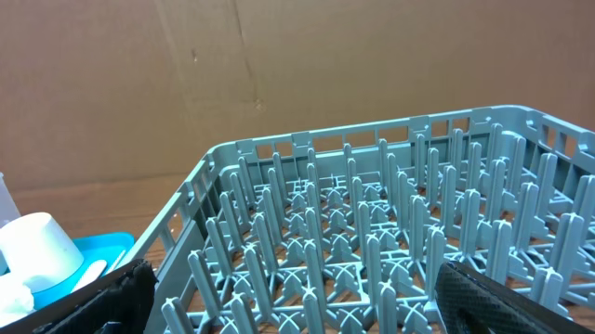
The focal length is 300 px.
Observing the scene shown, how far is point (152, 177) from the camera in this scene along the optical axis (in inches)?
27.32

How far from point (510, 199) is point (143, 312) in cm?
44.8

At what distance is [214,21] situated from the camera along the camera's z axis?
54.0 centimetres

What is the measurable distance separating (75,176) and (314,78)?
61.7 centimetres

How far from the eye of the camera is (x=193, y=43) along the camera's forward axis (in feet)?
1.838

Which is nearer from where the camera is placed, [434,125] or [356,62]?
[434,125]

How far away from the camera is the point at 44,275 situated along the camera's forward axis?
39.0 cm

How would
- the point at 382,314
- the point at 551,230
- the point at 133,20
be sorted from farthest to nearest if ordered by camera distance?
the point at 133,20 > the point at 551,230 > the point at 382,314

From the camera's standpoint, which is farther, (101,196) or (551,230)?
(101,196)

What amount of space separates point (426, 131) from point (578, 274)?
0.251 metres

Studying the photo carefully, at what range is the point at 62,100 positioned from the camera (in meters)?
0.640

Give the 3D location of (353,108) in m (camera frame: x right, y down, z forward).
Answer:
(0.114, -0.112, 0.582)

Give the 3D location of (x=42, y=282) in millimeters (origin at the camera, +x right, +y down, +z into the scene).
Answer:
(-329, 153, 390)

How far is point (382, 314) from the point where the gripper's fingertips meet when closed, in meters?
0.178

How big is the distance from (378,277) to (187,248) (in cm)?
21.8

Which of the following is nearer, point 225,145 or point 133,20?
point 225,145

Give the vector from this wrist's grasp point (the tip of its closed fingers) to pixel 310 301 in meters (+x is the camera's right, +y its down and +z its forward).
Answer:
(0.011, 0.065, 0.127)

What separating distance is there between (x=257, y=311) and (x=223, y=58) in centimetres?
45.1

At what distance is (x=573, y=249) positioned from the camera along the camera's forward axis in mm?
255

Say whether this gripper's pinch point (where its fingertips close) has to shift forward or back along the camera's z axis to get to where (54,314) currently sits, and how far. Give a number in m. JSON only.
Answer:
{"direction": "back", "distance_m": 0.035}

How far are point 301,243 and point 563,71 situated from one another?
54.6 centimetres

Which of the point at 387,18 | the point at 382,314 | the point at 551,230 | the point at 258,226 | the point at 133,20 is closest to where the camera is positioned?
the point at 382,314

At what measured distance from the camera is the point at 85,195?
66.9 centimetres

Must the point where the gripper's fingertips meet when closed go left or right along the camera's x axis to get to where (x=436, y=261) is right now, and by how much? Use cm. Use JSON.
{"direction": "right", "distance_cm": 12.5}

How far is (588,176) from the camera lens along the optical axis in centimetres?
28.7

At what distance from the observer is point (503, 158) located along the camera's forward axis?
0.442 meters

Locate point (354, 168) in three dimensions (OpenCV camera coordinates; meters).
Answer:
(0.095, 0.004, 0.481)
